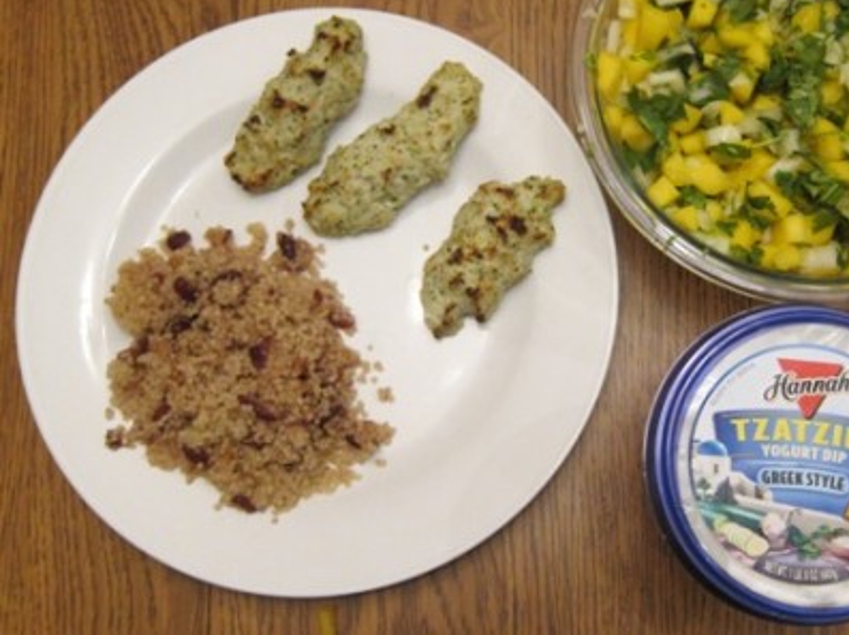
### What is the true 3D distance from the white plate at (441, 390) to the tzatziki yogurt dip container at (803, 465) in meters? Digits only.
0.163

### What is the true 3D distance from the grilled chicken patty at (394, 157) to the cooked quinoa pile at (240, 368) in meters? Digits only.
0.115

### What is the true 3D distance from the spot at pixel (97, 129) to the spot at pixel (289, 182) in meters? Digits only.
0.089

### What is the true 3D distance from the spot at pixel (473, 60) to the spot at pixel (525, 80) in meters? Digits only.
0.025

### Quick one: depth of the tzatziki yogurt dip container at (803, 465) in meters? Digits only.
0.608

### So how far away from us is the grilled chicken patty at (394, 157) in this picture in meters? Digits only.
0.658

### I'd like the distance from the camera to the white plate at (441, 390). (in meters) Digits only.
0.665

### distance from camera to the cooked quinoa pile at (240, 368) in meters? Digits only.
0.656

